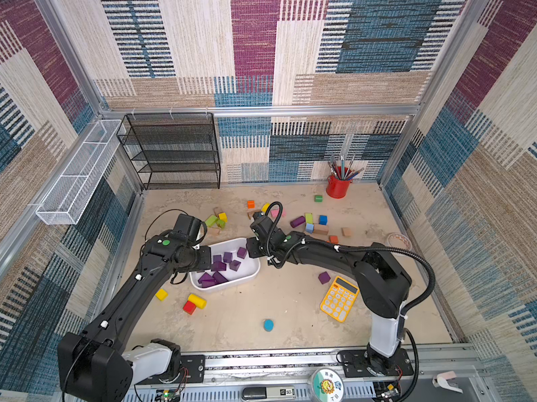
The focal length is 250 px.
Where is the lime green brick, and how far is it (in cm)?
(211, 220), 108.8 cm
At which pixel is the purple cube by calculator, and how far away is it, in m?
(325, 279), 0.915 m
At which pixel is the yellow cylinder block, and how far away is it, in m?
(201, 303), 0.855 m
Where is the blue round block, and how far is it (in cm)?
(269, 325), 81.3 cm
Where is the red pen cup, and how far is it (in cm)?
(337, 189), 116.8 cm
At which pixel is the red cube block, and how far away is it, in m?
(189, 307), 0.859 m
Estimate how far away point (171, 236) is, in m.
0.617
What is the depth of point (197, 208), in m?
1.146
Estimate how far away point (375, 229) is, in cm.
106.2
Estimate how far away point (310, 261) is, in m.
0.621
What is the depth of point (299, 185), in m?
1.259
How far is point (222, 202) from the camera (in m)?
1.176
